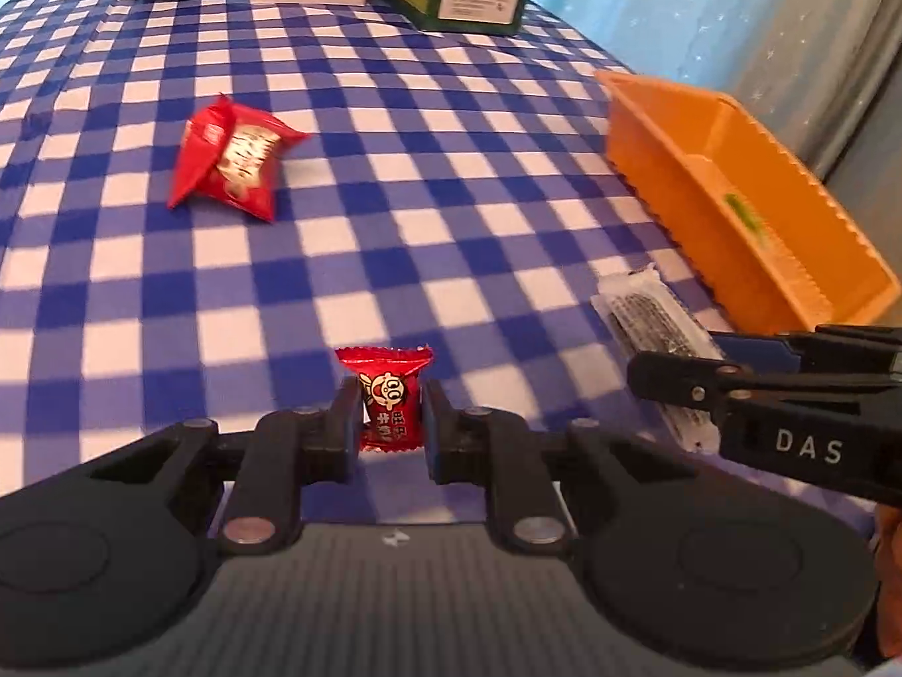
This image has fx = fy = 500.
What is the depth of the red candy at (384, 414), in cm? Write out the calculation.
True size ≈ 3.2 cm
Endpoints: (384, 347), (385, 452)
Apparent size = √((385 - 384)² + (452 - 347)²) = 105 px
Distance = focal length · true size / apparent size = 500 · 3.2 / 105 = 15.2 cm
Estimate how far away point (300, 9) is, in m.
0.475
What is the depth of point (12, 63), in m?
0.337
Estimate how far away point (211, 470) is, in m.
0.085
